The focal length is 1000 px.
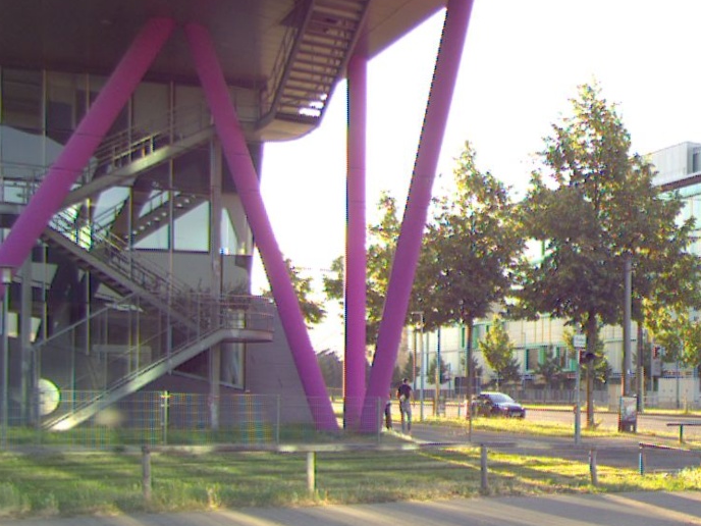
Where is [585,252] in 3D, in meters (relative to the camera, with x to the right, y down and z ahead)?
(8.59, -0.46, 36.32)

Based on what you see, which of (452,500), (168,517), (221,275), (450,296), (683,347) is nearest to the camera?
(168,517)

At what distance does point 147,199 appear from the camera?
136ft

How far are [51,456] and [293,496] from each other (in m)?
9.81

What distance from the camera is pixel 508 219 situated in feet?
162

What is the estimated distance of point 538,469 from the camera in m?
18.4

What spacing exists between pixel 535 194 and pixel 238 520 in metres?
31.1

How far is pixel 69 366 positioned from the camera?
35785 mm

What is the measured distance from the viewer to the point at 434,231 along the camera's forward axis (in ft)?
159

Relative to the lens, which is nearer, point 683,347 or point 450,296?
point 450,296

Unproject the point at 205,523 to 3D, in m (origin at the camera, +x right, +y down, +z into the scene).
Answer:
(-1.55, 2.72, 11.10)

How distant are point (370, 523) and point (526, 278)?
2913cm

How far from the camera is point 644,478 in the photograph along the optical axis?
16.0 m

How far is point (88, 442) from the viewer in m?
23.2

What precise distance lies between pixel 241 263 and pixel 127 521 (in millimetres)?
26638

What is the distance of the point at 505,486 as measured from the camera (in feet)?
47.9

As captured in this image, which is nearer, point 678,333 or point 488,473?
point 488,473

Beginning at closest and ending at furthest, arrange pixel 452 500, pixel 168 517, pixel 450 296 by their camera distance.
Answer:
pixel 168 517, pixel 452 500, pixel 450 296

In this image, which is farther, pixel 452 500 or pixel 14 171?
pixel 14 171

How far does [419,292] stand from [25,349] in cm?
2231

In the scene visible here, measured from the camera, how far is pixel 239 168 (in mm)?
32570

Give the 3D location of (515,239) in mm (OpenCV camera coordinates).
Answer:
(7994, -1187, 48533)

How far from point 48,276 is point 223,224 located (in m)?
6.01
